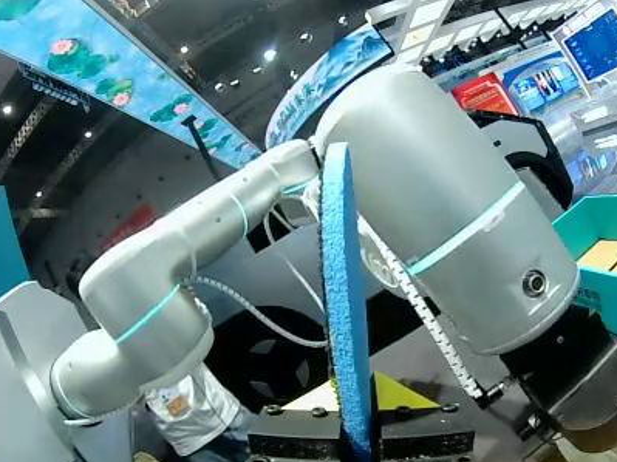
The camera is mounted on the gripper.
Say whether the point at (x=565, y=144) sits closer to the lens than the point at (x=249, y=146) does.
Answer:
yes
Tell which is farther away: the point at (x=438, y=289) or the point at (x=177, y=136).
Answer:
point at (x=177, y=136)
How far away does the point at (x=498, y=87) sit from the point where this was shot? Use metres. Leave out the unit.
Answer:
6.20
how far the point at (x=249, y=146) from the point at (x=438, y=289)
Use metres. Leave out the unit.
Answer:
7.63
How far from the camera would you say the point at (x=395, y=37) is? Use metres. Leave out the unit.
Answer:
6.61
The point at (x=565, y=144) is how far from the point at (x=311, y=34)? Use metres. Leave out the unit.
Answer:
5.60
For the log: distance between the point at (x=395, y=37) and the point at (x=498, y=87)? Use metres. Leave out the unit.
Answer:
2.69
